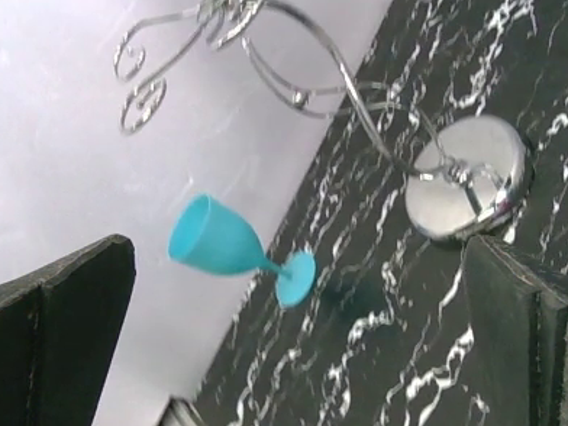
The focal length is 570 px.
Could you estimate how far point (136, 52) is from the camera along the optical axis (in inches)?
28.94

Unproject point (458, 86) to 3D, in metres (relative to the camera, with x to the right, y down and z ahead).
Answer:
(0.209, -0.151, 0.661)

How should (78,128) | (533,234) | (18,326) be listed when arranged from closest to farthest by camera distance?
1. (18,326)
2. (533,234)
3. (78,128)

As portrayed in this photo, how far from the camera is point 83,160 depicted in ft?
2.40

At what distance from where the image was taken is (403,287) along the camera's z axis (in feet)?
1.95

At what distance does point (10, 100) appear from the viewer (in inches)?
26.88

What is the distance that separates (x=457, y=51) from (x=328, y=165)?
0.24m

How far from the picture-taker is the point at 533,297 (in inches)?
3.95

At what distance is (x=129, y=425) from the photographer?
2.719 feet

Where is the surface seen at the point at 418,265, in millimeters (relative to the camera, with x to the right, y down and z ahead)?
(140, 55, 590)

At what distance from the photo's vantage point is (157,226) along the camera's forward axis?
0.79 meters

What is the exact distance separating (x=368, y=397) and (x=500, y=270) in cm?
48.1

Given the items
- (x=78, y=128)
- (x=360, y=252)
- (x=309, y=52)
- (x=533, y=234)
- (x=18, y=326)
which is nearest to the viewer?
(x=18, y=326)

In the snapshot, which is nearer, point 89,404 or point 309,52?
point 89,404

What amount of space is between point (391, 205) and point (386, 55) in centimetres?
26.8

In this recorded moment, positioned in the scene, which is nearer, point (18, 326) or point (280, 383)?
point (18, 326)

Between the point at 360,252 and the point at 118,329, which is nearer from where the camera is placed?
the point at 118,329

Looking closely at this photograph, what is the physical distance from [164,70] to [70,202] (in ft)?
0.68

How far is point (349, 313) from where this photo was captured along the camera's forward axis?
642mm

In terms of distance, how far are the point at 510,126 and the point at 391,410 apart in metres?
0.30

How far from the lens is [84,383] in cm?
12.1

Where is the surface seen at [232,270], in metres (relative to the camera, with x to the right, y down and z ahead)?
(-0.059, 0.066, 0.680)

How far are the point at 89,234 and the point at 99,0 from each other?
0.29m
